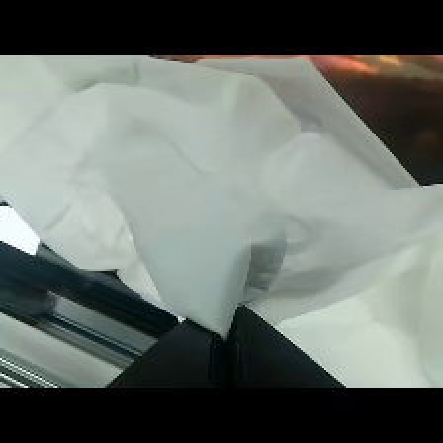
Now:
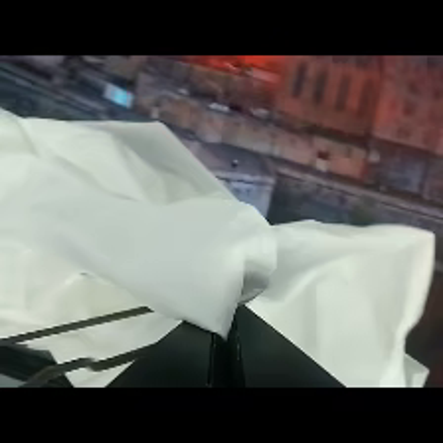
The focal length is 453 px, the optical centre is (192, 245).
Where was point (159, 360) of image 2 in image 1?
on the gripper
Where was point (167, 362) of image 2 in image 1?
on the gripper
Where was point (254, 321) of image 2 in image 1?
on the gripper
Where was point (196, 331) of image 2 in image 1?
on the gripper
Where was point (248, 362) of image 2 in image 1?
on the gripper
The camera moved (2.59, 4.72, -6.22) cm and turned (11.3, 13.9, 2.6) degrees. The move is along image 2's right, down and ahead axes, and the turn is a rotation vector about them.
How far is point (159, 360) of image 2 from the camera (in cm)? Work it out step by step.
Same point in image 1: it moves with the camera, so can't triangulate
Depth by eye: about 11.1 cm
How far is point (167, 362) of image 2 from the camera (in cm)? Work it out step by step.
Same point in image 1: it moves with the camera, so can't triangulate
Depth by eye: about 11.0 cm
